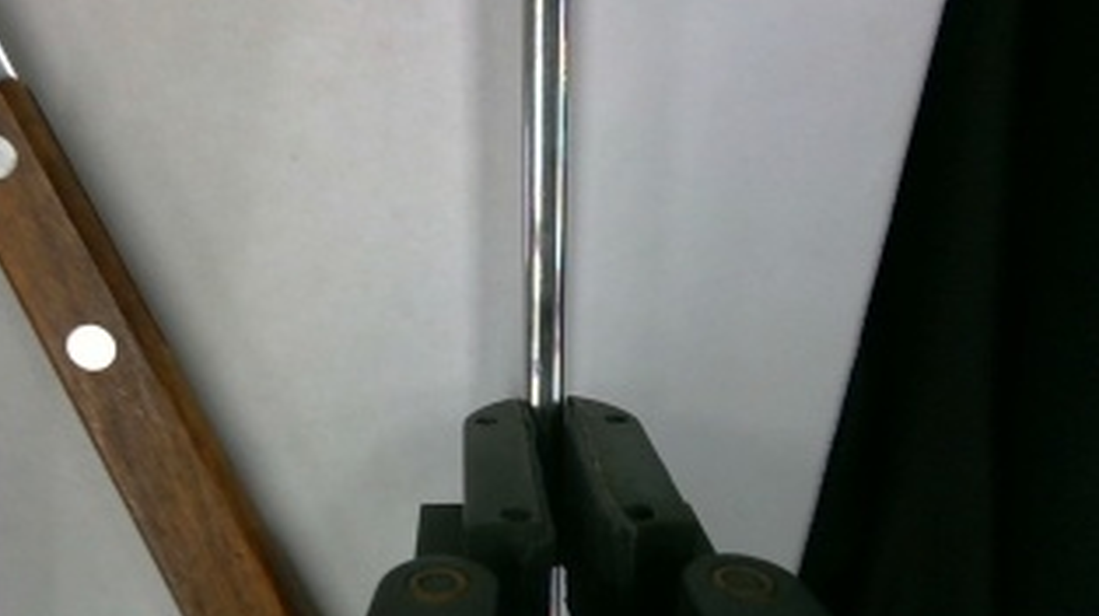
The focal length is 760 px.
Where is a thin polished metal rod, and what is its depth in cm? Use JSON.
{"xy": [547, 113], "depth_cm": 11.0}
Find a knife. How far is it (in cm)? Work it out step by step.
Pixel: (239, 593)
Opposite edges: (49, 358), (145, 306)
Apparent span = √((145 - 49)² + (358 - 306)²) = 109 px
True span ≈ 1.4 cm
Depth = focal length × true span / apparent span = 760 × 1.4 / 109 = 9.8 cm
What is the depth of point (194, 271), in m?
0.112
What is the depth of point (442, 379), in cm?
11.5
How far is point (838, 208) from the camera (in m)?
0.116
